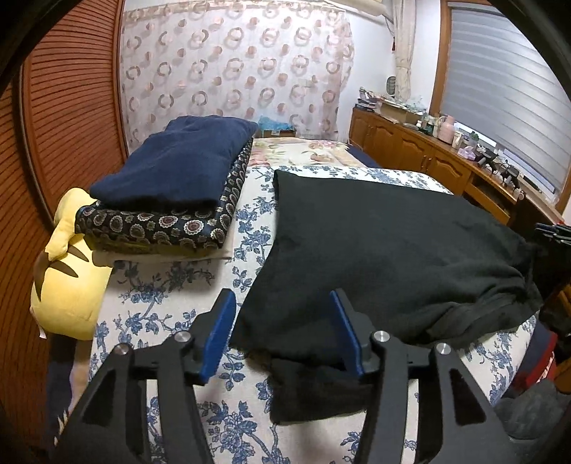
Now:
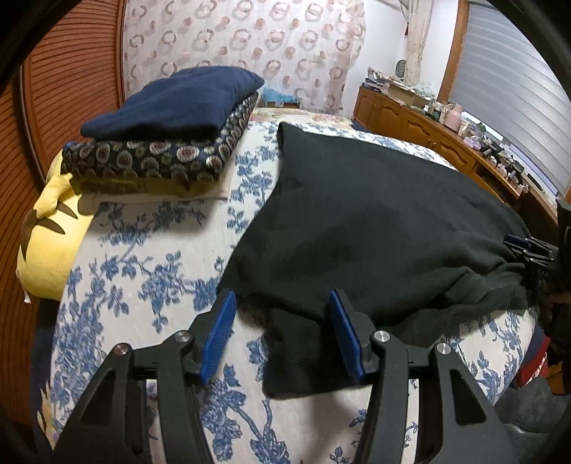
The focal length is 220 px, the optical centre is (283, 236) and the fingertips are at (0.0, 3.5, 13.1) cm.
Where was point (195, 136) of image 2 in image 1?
[198, 208]
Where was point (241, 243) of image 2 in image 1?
[247, 301]
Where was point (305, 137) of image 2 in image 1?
[300, 184]
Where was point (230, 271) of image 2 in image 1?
[238, 328]
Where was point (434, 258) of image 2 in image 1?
[420, 298]
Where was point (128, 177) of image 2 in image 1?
[141, 243]
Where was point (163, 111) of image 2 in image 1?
[167, 182]
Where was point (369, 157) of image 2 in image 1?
[362, 196]
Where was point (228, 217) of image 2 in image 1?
[233, 276]
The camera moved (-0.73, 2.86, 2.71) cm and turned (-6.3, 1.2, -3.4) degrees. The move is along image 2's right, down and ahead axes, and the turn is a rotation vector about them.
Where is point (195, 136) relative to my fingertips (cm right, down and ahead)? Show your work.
Same point in image 1: (198, 208)
Lens distortion: too large to triangulate
Depth ≈ 14.4 cm
Right of the camera ≈ -6.6 cm
Down from the camera ≈ -7.6 cm
Offset = (right, down, depth) − fingertips = (-6.6, -7.6, 14.4) − (0.0, 3.5, 13.1) = (-6.6, -11.1, 1.3) cm
If I closed now, would that point be between the fingertips? no
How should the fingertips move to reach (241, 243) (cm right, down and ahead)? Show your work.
Same point in image 1: (247, 301)
Lens distortion: too large to triangulate
Depth ≈ 14.9 cm
Right of the camera = (x − centre x) × depth ÷ focal length = (241 − 283) × 14.9 ÷ 220 = -2.8 cm
Down from the camera = (y − centre y) × depth ÷ focal length = (243 − 236) × 14.9 ÷ 220 = 0.5 cm
Offset = (right, down, depth) − fingertips = (-2.8, 0.5, 14.9) − (0.0, 3.5, 13.1) = (-2.8, -3.0, 1.8) cm
If I closed now, would that point be between the fingertips? no
